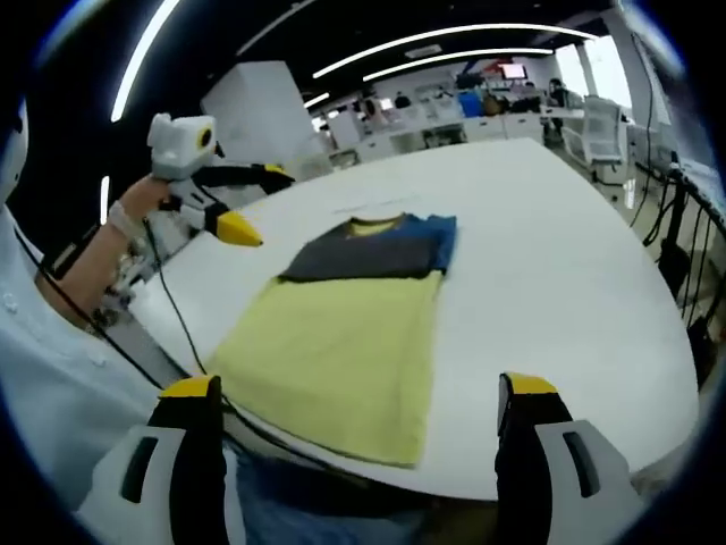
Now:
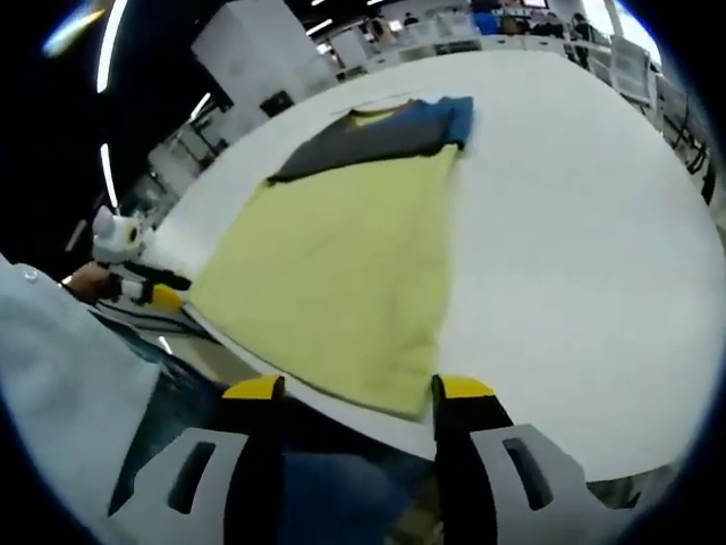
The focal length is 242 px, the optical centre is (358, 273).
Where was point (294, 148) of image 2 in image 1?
[300, 246]
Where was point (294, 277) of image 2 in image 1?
[314, 375]
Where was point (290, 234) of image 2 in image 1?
[306, 337]
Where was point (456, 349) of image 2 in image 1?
[436, 425]
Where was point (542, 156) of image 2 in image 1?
[507, 275]
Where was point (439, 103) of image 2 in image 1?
[428, 221]
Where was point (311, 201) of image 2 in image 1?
[321, 309]
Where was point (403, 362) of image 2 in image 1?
[402, 435]
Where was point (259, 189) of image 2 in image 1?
[269, 283]
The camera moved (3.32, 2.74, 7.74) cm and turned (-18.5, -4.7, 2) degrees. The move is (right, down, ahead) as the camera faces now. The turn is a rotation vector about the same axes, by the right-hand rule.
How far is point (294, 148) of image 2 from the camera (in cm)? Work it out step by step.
Same point in image 1: (300, 246)
Lens distortion: too large to triangulate
Estimated depth ≈ 49.6 cm
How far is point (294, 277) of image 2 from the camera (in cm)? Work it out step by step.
Same point in image 1: (314, 375)
Lens distortion: too large to triangulate
Estimated depth ≈ 21.9 cm
